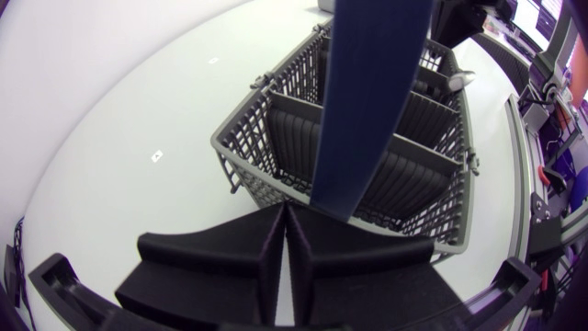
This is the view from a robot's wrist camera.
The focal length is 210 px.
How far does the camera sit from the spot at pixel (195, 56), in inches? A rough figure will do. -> approx. 16 in
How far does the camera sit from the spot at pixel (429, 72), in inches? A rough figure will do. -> approx. 6 in
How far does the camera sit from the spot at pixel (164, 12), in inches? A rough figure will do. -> approx. 17 in
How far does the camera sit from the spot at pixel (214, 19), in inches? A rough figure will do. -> approx. 22 in
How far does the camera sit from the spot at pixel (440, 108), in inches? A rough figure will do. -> approx. 5 in
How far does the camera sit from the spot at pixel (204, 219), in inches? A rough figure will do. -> approx. 8 in
